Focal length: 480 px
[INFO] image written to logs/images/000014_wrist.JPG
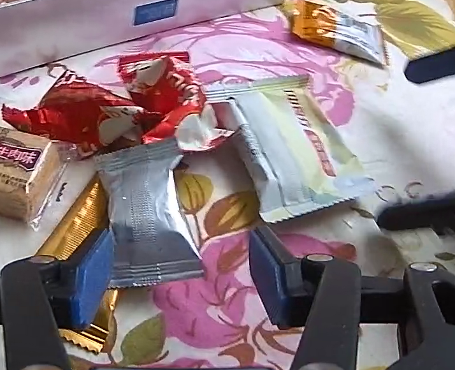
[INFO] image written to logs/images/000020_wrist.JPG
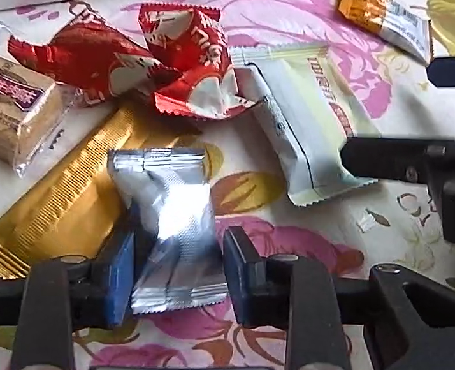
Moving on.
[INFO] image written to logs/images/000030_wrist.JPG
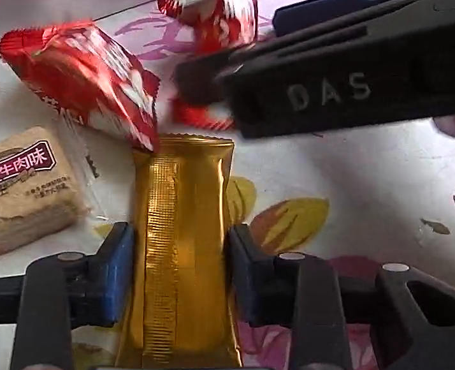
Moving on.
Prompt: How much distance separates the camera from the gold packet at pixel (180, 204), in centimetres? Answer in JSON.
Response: {"value_cm": 14.1}

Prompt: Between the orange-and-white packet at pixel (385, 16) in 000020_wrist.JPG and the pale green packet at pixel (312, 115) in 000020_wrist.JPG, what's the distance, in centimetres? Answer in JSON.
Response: {"value_cm": 13.2}

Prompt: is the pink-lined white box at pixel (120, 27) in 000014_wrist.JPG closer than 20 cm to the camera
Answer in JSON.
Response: {"value": false}

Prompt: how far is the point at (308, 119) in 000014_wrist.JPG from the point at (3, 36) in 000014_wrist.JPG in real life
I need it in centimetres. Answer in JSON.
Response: {"value_cm": 16.7}

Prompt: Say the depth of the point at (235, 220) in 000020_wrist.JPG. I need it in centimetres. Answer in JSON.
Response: {"value_cm": 19.1}

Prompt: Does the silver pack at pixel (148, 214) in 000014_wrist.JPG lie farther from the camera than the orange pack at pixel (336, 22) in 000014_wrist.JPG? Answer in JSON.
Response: {"value": false}

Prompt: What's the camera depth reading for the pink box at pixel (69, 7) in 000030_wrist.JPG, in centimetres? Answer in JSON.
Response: {"value_cm": 20.1}

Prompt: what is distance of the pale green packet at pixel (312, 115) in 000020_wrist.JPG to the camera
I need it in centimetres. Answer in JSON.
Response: {"value_cm": 20.9}

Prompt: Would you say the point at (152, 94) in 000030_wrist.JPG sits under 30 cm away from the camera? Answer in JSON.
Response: {"value": true}

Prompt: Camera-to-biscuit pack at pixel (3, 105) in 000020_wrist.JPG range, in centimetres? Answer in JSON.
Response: {"value_cm": 16.4}

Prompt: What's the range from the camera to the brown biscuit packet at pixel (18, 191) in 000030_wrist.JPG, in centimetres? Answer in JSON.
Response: {"value_cm": 15.0}

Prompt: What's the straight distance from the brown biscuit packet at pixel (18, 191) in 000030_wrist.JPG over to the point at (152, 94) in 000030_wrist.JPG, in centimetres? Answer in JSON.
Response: {"value_cm": 6.4}

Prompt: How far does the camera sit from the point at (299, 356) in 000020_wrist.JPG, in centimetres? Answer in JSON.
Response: {"value_cm": 6.9}

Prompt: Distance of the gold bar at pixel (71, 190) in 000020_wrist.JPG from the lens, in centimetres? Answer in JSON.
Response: {"value_cm": 16.4}

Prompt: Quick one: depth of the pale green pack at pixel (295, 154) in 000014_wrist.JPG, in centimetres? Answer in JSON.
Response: {"value_cm": 22.6}

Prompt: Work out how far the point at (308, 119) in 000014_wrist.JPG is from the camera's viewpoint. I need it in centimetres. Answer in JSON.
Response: {"value_cm": 24.4}

